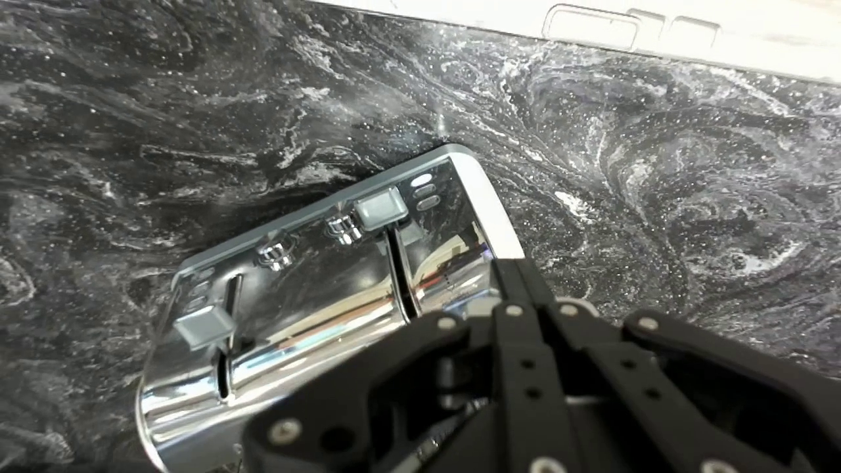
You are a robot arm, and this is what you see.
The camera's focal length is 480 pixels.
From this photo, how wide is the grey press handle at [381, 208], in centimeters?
3.2 centimeters.
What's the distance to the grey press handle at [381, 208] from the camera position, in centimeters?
33.5 centimeters.
